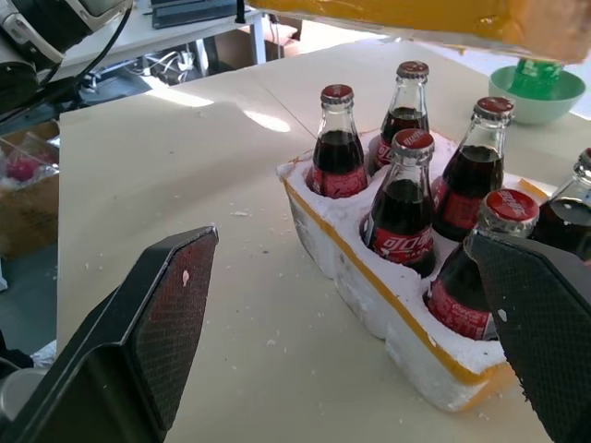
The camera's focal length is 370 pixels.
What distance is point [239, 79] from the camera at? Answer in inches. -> Depth: 30.8 inches.
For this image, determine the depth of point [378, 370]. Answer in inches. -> I'd estimate 12.4 inches.
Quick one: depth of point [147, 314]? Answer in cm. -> Its depth is about 6.1 centimetres.
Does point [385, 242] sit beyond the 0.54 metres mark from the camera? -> No.
